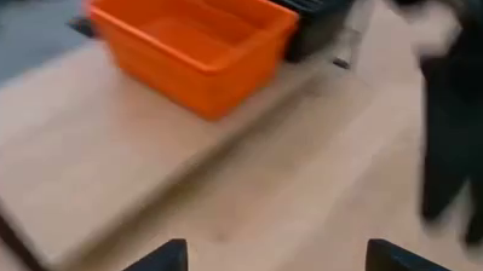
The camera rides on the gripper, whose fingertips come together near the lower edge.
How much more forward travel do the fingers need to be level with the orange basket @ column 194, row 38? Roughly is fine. 34 centimetres more.
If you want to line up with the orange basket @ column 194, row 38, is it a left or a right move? For the orange basket @ column 194, row 38, it's left.
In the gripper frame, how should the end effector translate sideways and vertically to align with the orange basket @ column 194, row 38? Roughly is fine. Shift 6 centimetres left and 7 centimetres up.
